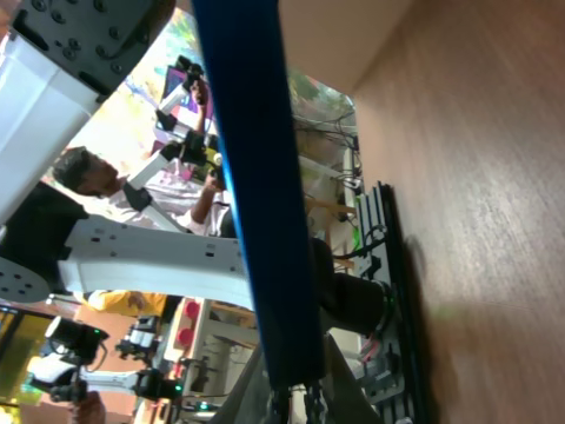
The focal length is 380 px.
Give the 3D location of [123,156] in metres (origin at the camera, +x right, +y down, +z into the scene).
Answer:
(-1.219, -0.430, 3.000)

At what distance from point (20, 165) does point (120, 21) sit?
0.140 meters

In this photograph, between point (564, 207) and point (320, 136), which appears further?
point (320, 136)

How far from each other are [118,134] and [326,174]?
156.6 centimetres

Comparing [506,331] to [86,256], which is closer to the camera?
[506,331]

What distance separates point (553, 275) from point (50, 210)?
1.427 feet

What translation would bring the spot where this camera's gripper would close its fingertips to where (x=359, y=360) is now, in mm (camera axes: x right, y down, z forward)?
(86, 141, 350)

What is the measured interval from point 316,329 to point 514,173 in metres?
0.369

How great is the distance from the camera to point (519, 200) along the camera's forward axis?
342 mm

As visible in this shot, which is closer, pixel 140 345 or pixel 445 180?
pixel 445 180

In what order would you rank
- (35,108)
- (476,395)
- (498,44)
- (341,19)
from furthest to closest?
(341,19), (498,44), (476,395), (35,108)

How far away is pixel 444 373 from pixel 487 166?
0.216 meters

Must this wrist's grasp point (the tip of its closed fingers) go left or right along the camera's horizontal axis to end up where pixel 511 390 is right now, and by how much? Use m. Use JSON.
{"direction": "right", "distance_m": 0.178}

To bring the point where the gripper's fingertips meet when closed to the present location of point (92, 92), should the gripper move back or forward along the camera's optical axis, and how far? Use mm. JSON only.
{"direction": "forward", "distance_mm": 146}

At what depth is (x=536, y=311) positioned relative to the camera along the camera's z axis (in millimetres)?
294

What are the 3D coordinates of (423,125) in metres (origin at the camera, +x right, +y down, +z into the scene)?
(0.202, -0.124, 0.534)

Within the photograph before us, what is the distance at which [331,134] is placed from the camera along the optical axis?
106.98 inches

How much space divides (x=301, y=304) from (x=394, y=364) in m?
0.370

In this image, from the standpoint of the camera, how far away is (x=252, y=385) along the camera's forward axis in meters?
0.066

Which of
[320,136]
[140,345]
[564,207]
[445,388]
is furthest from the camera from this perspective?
[320,136]

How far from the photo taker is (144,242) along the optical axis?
37.2cm

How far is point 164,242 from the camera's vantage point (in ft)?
1.240

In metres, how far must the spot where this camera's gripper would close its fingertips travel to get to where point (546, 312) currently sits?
0.282

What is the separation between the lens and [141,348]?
7.612 ft

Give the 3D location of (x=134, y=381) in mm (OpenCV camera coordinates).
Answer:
(-483, 556, 1278)

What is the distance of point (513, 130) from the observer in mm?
375

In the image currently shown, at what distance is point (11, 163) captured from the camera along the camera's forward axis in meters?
0.278
